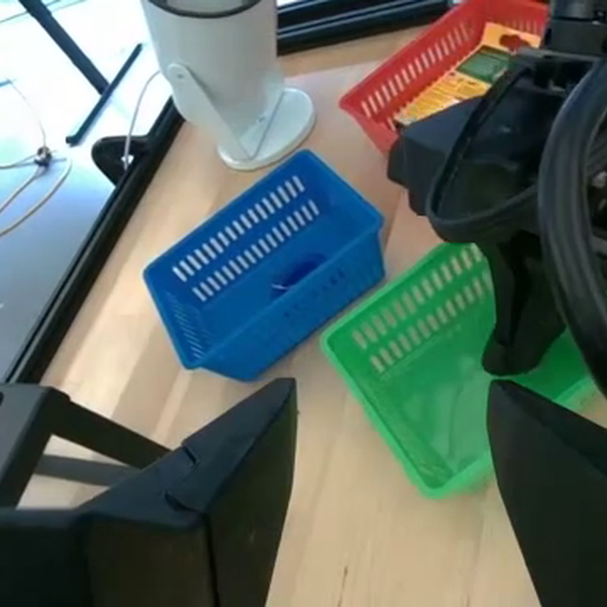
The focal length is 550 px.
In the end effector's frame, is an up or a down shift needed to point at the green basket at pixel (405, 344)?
down
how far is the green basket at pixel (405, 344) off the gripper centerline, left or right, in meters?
right 0.028 m
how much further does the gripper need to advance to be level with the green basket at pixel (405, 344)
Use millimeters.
~207 mm
